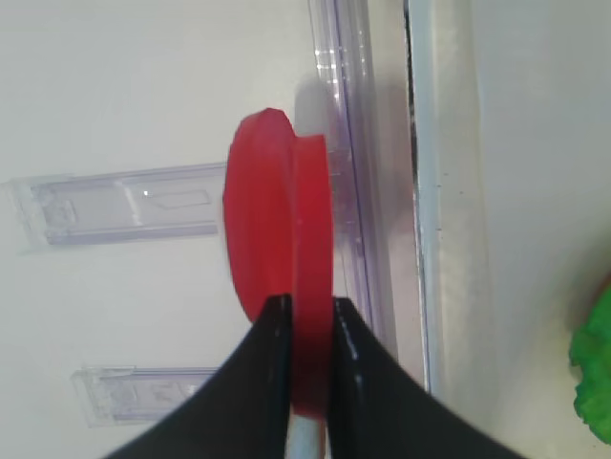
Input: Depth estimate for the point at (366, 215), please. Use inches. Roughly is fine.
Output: 8 inches
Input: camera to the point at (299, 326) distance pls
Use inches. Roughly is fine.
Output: 4 inches
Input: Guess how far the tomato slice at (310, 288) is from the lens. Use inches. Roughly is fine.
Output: 4 inches
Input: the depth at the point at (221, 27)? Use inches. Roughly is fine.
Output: 8 inches
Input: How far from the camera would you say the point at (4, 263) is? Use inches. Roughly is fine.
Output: 10 inches
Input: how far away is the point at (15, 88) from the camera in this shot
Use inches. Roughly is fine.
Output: 9 inches
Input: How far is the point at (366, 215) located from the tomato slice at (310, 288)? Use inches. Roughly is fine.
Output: 5 inches
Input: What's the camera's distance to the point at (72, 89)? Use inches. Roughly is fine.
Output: 8 inches
